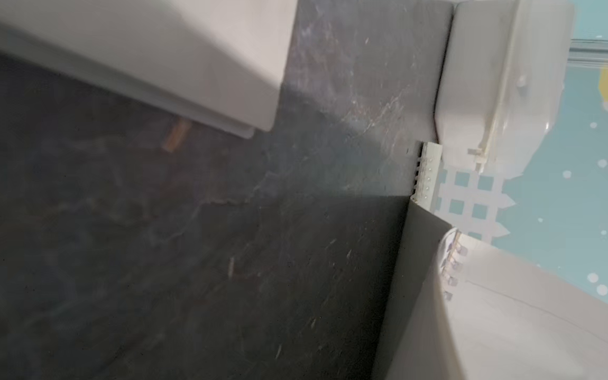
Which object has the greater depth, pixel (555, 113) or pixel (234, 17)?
Pixel (555, 113)
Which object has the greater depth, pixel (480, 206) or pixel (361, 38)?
Pixel (480, 206)
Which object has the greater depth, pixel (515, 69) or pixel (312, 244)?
Pixel (515, 69)
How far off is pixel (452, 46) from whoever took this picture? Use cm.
About 42.1 centimeters
